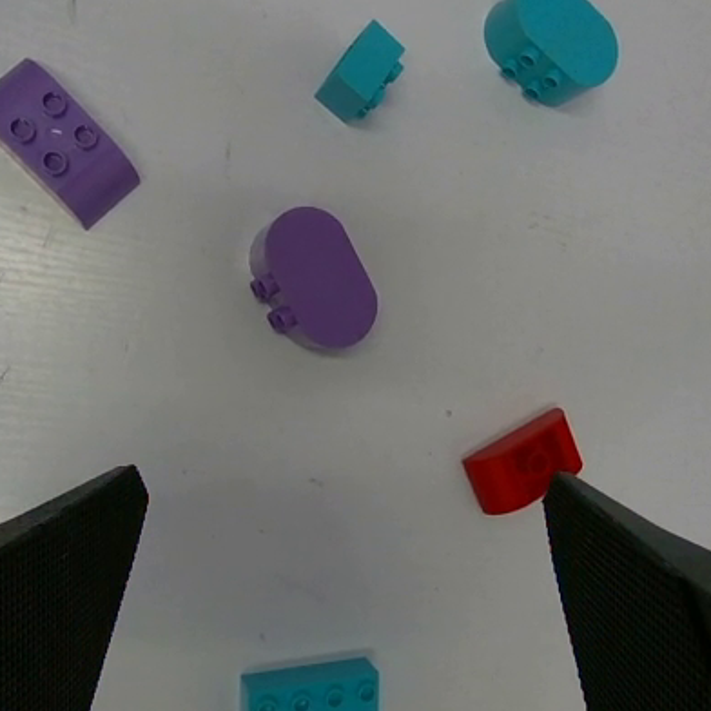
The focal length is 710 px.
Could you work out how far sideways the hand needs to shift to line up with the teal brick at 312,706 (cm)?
About 2.0 centimeters to the left.
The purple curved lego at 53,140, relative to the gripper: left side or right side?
Pretty sure it's left.
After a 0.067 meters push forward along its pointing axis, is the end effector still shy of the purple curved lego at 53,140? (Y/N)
Y
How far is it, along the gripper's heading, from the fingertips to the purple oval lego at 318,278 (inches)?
Something like 5.8 inches.
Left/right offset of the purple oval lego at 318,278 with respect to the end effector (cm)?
Best guess: 1.7 centimeters to the left.
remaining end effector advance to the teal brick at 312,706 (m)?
Looks like 0.015 meters.
